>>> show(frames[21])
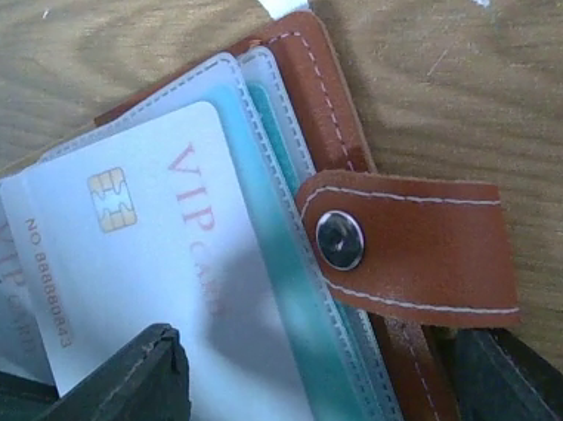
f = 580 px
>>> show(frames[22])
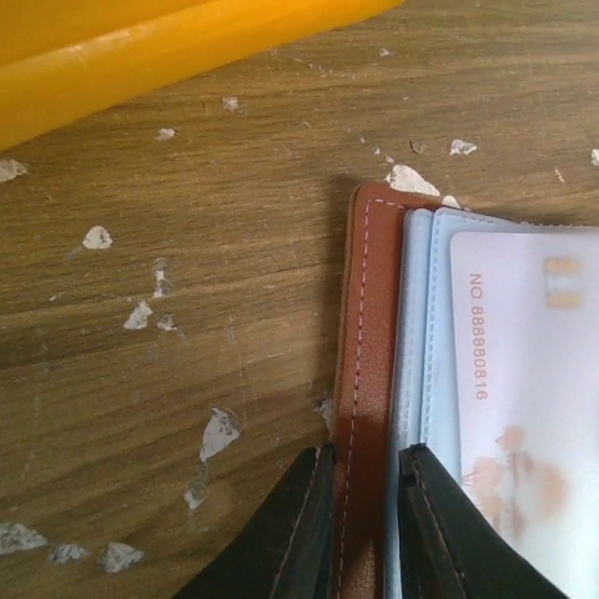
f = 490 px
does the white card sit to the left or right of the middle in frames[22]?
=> right
